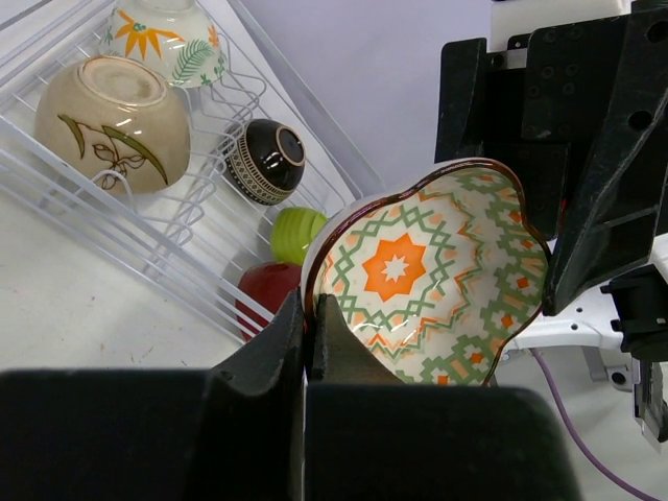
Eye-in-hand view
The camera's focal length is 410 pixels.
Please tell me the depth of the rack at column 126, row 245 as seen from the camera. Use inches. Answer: 14.8 in
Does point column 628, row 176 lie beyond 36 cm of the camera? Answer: no
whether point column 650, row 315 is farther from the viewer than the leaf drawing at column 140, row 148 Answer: yes
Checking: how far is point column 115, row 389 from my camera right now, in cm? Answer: 3.3 cm
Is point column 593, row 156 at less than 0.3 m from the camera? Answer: yes
